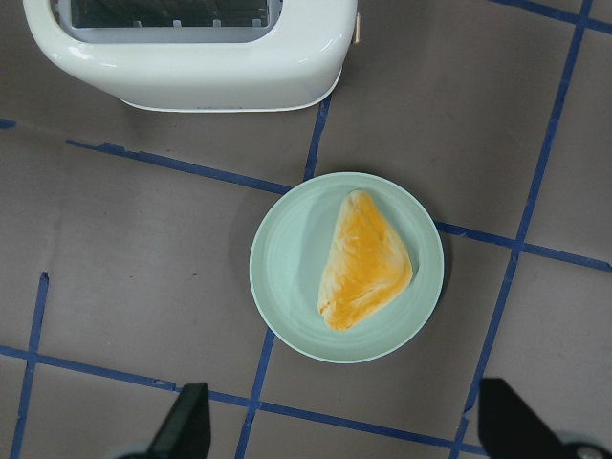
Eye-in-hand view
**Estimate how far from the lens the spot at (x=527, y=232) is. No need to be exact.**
Roughly 0.48 metres.

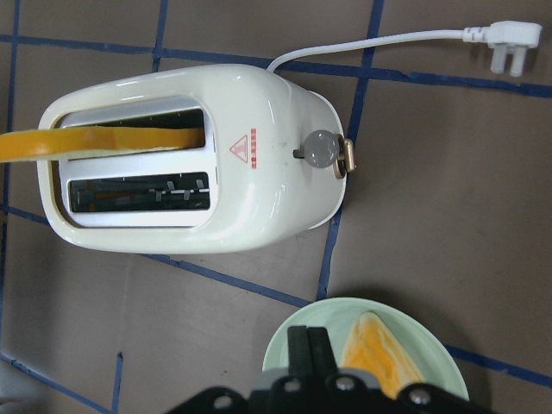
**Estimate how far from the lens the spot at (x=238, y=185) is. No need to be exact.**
Roughly 0.26 metres.

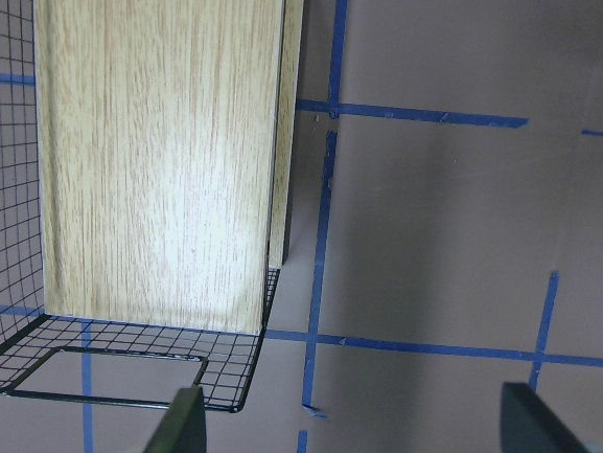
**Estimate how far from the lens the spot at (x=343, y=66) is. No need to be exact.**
Roughly 0.45 metres.

